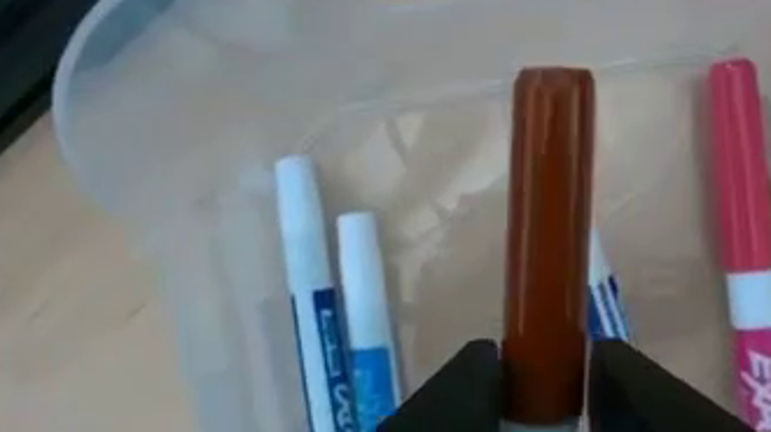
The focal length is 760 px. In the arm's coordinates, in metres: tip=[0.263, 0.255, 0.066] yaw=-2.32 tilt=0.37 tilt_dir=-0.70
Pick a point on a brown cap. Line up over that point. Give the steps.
Brown cap: pixel (545, 367)
Spot straight below the gripper: (527, 378)
Error right in the picture ≈ 0.002 m
Error up in the picture ≈ 0.003 m
Picture right, in the arm's axes = (cos(yaw), sin(yaw)) = (cos(-2.32), sin(-2.32)) = (-0.681, -0.732)
Picture up, in the arm's axes = (-sin(yaw), cos(yaw)) = (0.732, -0.681)
Move = error right × picture right + error up × picture up = 0.002 × (-0.681, -0.732) + 0.003 × (0.732, -0.681) = (0.001, -0.004) m
Target = tip + move = (0.263, 0.255) + (0.001, -0.004) = (0.264, 0.251) m
Distance to move = √(0.001² + (-0.004)²) = 0.004 m
Lined up before the move (within 0.02 m)? 0.004 < 0.02, so yes
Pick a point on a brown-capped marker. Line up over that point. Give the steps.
Brown-capped marker: pixel (550, 194)
Spot straight below the gripper: (527, 378)
Error right in the picture ≈ 0.002 m
Error up in the picture ≈ 0.025 m
Picture right, in the arm's axes = (cos(yaw), sin(yaw)) = (cos(-2.32), sin(-2.32)) = (-0.681, -0.732)
Picture up, in the arm's axes = (-sin(yaw), cos(yaw)) = (0.732, -0.681)
Move = error right × picture right + error up × picture up = 0.002 × (-0.681, -0.732) + 0.025 × (0.732, -0.681) = (0.017, -0.018) m
Target = tip + move = (0.263, 0.255) + (0.017, -0.018) = (0.280, 0.237) m
Distance to move = √(0.017² + (-0.018)²) = 0.025 m
Lined up before the move (within 0.02 m)? 0.025 ≥ 0.02, so no
